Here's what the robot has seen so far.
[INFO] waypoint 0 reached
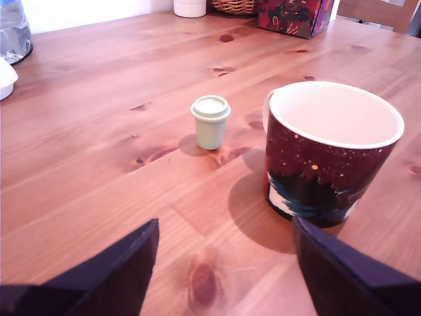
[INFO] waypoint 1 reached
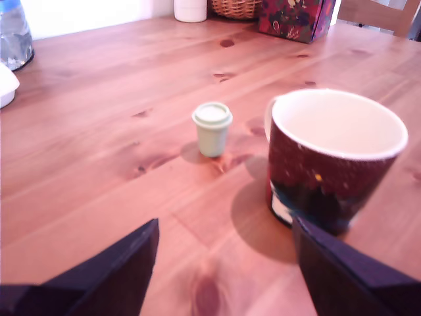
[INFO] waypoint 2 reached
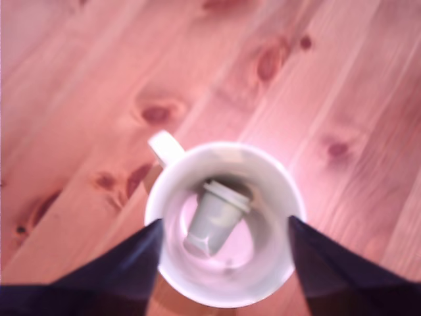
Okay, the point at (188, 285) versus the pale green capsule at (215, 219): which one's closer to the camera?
Going with the point at (188, 285).
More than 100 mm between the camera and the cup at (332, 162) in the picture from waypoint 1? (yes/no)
yes
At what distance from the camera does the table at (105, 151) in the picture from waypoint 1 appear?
Maybe 286 mm.
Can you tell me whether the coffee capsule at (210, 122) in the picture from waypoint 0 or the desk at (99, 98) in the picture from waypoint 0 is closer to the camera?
The coffee capsule sits closer.
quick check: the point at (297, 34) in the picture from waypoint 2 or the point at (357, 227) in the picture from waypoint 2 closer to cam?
Should be the point at (357, 227) in the picture from waypoint 2.
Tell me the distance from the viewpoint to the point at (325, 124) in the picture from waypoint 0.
Roughly 234 mm from the viewpoint.
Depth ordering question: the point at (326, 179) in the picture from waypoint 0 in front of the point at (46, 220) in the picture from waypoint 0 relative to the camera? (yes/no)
yes
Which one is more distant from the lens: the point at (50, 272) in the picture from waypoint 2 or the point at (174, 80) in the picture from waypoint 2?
My answer is the point at (174, 80) in the picture from waypoint 2.
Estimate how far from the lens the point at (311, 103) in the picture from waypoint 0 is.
It's 228 mm away.
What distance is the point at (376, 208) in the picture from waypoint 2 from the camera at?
Looks like 233 mm.
